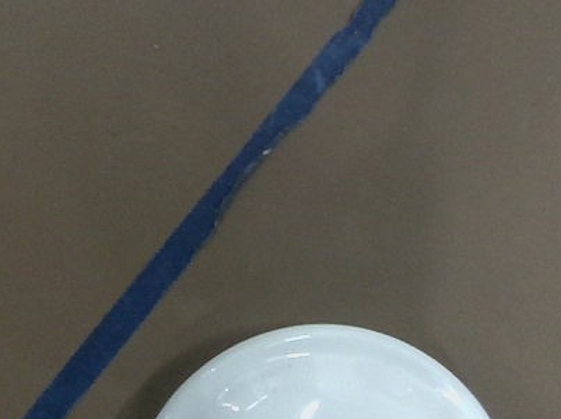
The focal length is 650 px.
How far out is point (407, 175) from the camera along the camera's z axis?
19.7cm

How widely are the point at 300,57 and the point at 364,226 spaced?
55 mm

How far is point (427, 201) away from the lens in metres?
0.196

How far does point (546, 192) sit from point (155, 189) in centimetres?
11.9

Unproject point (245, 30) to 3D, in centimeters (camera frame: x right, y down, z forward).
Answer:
(-1.1, -5.5, 19.9)

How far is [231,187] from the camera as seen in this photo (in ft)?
0.642

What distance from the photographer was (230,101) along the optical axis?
0.198m

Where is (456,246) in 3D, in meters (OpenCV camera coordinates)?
(0.053, 0.011, 0.196)

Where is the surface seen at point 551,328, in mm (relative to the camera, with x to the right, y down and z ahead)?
(82, 36, 195)

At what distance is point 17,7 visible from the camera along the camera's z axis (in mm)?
200

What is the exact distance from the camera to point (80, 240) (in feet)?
0.641

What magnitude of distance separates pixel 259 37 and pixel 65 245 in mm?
86

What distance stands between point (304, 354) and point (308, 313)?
0.015m

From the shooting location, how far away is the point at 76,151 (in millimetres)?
197

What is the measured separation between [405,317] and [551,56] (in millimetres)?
93

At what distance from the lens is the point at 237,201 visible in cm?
19.6

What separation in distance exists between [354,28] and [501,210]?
0.072 metres

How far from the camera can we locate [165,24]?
19.9 cm
